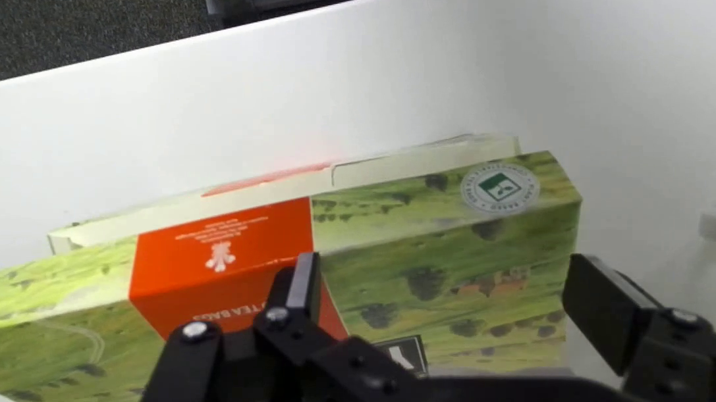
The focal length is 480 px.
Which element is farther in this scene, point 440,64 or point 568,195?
point 440,64

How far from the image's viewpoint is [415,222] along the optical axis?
0.563 feet

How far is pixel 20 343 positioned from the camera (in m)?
0.19

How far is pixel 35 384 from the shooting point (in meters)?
0.21

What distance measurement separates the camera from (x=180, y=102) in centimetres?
36.5

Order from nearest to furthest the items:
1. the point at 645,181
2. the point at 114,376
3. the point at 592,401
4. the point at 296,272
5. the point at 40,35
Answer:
the point at 592,401, the point at 296,272, the point at 114,376, the point at 645,181, the point at 40,35

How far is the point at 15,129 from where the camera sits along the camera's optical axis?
377mm

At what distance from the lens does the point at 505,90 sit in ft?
1.13

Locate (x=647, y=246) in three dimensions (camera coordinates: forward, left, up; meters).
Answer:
(0.351, -0.211, -0.033)

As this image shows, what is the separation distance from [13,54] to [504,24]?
1.51 m

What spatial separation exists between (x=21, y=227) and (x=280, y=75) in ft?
0.81

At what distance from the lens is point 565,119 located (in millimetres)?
343

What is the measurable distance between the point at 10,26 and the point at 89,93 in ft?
4.30

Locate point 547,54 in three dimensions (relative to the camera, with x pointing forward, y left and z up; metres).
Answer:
(0.338, -0.131, 0.102)

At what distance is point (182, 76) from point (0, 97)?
0.477 feet

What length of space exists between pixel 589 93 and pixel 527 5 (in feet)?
0.24

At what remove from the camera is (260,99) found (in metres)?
0.36

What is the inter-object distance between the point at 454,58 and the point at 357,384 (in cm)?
29.8

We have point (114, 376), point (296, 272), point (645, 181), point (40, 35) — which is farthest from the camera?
point (40, 35)

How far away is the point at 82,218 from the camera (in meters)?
0.39

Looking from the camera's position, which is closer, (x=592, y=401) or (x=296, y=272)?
(x=592, y=401)

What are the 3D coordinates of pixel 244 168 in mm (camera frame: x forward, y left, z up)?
(368, 87, 25)

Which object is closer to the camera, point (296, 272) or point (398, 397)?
point (398, 397)
